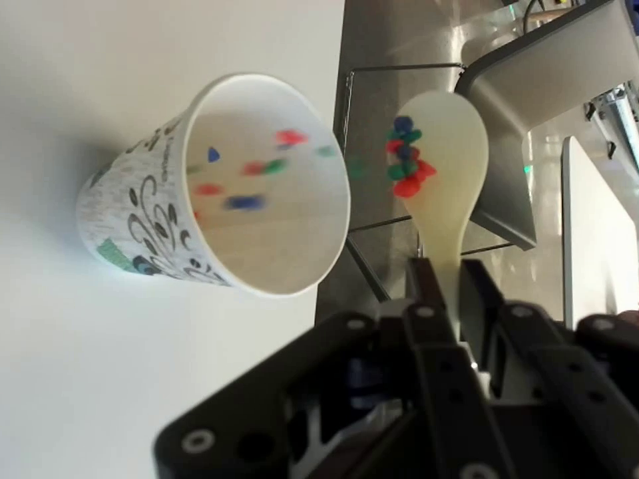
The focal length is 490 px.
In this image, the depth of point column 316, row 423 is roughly 10.7 cm.
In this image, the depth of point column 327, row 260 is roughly 21.7 cm.
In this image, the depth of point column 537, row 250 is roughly 263.2 cm.
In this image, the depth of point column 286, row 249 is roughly 23.3 cm.
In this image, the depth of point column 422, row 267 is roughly 15.8 cm.
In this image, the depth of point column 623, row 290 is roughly 118.7 cm.
